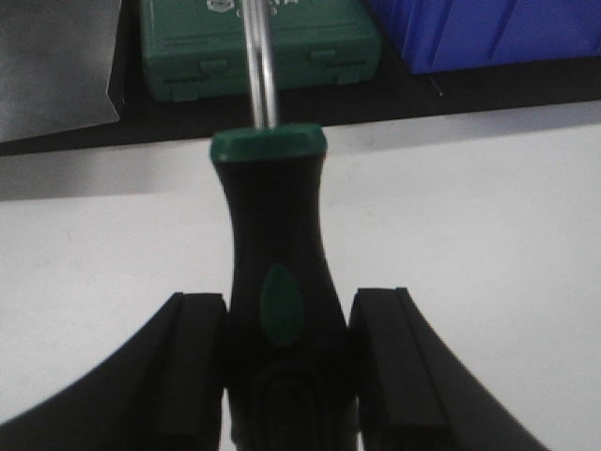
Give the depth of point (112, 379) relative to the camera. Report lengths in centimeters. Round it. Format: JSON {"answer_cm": 8}
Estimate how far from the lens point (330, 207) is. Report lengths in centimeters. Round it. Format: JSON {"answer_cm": 62}
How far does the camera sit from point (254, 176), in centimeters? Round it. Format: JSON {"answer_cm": 10}
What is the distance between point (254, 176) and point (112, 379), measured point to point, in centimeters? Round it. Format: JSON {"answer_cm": 5}
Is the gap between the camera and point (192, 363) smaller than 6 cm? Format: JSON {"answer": false}
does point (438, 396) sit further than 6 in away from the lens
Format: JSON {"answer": false}
